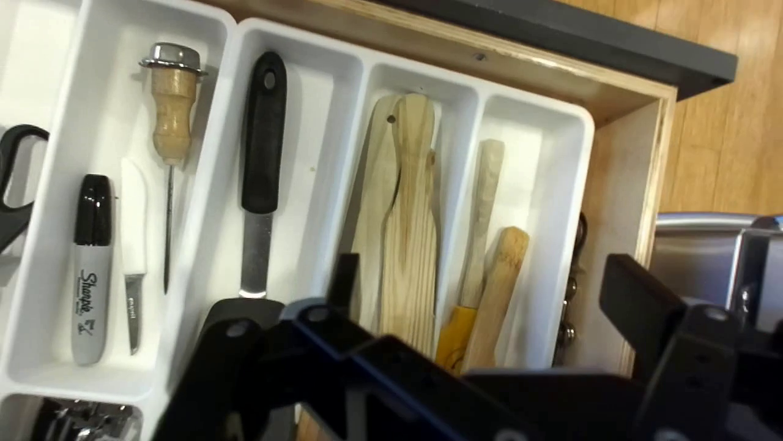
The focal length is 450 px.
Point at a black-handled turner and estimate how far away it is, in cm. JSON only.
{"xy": [263, 134], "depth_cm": 34.6}
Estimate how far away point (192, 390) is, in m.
0.088
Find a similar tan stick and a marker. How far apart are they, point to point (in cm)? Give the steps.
Similar tan stick: at (496, 288), depth ≈ 38.1 cm
Marker: at (92, 269), depth ≈ 32.6 cm
Offset across the image ≈ 30.7 cm
Depth offset = 38.1 - 32.6 = 5.5 cm
Total distance = sqrt(offset across the image^2 + depth offset^2) = sqrt(30.7^2 + 5.5^2) = 31.2 cm
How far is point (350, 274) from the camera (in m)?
0.137
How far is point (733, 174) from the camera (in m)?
1.250
